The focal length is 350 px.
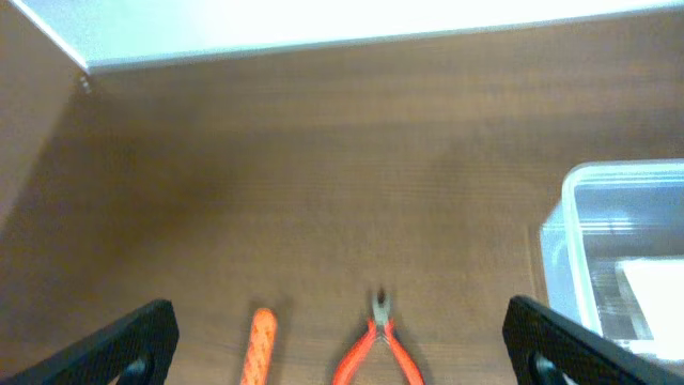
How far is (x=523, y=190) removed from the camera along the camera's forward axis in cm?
35.0

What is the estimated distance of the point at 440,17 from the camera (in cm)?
45.3

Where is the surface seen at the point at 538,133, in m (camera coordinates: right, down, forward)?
(0.211, -0.065, 0.374)

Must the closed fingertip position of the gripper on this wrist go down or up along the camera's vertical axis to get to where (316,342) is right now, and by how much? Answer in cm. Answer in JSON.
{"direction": "down", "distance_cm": 10.7}

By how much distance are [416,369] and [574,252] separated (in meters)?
0.157

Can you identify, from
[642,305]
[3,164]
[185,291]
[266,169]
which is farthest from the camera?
[3,164]

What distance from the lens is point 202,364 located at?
13.31 inches

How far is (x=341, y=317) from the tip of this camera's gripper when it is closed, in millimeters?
252

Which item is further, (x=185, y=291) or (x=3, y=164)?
(x=3, y=164)

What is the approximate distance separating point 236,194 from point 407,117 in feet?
0.737

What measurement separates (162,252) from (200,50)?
321 millimetres

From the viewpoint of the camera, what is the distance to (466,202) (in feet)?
1.169

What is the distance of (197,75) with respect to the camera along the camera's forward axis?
523mm

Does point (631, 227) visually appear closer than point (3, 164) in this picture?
Yes

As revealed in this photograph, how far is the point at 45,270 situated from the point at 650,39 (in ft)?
2.530

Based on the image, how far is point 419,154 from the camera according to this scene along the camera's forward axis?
391 millimetres

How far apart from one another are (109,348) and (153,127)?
0.497 m

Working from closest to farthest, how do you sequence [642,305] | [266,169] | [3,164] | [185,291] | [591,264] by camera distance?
1. [642,305]
2. [591,264]
3. [185,291]
4. [266,169]
5. [3,164]

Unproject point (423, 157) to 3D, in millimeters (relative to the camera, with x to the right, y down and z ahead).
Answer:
(89, -40, 388)

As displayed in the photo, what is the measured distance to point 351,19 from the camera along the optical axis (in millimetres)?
468

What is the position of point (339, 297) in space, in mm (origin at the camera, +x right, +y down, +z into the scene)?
(-4, 102, 340)

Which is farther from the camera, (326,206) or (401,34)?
(401,34)

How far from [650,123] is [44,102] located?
78.8cm

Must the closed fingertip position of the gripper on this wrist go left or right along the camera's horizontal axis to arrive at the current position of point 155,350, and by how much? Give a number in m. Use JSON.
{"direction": "left", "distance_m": 0.046}

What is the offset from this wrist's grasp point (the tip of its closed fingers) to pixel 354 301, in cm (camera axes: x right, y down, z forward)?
(1.1, 7.1, 24.1)

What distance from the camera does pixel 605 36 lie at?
1.343ft

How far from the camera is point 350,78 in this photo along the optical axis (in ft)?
1.509
